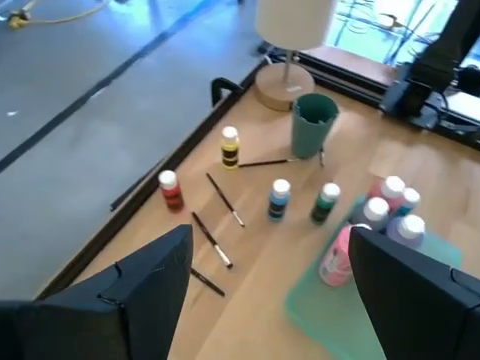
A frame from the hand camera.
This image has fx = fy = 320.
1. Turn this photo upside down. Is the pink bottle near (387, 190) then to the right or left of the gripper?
left
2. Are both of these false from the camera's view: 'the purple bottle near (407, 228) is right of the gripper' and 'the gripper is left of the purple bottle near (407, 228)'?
no
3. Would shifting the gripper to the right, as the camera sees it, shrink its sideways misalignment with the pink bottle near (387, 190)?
yes
